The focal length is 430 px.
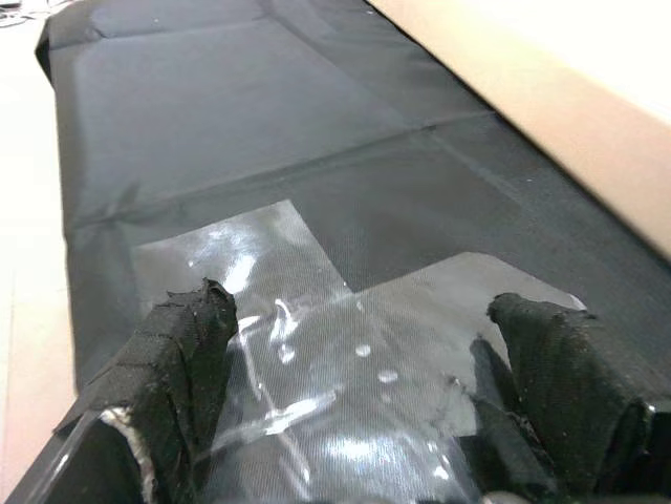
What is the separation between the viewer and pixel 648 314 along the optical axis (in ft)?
0.418

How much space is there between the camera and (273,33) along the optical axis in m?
0.291

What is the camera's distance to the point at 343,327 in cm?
12.0

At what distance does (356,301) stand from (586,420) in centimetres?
6.9

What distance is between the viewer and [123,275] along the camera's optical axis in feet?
0.442

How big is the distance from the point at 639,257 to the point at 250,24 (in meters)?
0.280

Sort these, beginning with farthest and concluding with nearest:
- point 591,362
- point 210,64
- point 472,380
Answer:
1. point 210,64
2. point 472,380
3. point 591,362

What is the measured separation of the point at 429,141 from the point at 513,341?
4.88 inches

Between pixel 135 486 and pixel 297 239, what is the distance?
3.71 inches

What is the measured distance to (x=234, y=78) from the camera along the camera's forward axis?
241 millimetres

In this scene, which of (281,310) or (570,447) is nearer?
(570,447)

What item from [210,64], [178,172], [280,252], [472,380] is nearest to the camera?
[472,380]

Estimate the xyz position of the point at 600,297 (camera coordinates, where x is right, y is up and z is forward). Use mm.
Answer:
(80, -14, 130)

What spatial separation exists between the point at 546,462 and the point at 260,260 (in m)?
0.095

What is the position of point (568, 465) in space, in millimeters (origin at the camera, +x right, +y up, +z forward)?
(40, -37, 73)

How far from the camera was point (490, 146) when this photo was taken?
0.630 ft

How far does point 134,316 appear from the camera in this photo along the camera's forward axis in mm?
123

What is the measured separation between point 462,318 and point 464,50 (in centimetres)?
17.8

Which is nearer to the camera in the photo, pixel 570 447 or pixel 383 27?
pixel 570 447

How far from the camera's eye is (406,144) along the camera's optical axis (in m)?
0.193

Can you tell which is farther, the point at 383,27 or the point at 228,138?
the point at 383,27

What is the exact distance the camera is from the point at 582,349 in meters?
0.071

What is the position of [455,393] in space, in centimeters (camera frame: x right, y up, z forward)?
(2.9, -3.4, 10.4)
